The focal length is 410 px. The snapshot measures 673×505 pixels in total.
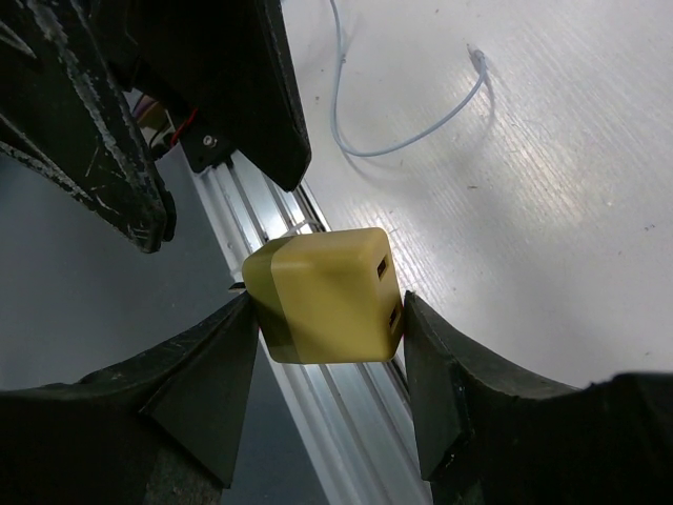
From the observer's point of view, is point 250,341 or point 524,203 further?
point 524,203

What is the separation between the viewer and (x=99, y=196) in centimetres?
8.0

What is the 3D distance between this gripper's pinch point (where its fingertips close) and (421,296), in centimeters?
16.5

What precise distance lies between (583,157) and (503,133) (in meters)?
0.054

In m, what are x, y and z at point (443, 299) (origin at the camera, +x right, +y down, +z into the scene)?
(0.070, 0.035, 0.294)

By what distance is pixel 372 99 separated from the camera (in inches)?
13.43

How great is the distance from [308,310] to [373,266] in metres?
0.025

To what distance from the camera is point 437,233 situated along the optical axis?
30.3 cm

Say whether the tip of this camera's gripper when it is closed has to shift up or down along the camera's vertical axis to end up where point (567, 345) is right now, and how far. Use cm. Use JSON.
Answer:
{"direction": "down", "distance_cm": 4.1}

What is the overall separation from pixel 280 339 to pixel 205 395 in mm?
47

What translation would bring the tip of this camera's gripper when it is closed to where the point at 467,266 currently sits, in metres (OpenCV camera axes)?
(0.092, -0.007, 0.141)

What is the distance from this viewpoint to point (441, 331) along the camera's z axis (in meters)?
0.104

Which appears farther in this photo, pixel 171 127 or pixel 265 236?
pixel 171 127

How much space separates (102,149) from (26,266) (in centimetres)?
58.3

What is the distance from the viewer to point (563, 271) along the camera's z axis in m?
0.264

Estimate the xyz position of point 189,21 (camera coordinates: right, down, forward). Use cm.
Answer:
(-4.0, -6.0, 10.7)

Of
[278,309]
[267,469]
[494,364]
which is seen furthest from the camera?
[267,469]

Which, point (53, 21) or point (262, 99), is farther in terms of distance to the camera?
point (262, 99)

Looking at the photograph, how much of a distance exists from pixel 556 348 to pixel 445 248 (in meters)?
0.097

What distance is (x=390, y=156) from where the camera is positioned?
328 mm

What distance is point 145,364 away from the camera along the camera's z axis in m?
0.083

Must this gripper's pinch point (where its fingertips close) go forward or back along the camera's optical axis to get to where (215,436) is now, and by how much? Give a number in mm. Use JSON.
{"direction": "back", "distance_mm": 51}

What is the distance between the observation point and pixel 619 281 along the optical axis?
24.9cm

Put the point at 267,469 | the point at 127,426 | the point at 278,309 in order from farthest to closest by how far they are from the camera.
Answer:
the point at 267,469 → the point at 278,309 → the point at 127,426

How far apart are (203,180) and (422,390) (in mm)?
358

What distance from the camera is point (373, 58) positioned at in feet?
1.135

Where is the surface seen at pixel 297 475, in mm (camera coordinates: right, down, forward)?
(-38, 177, 323)
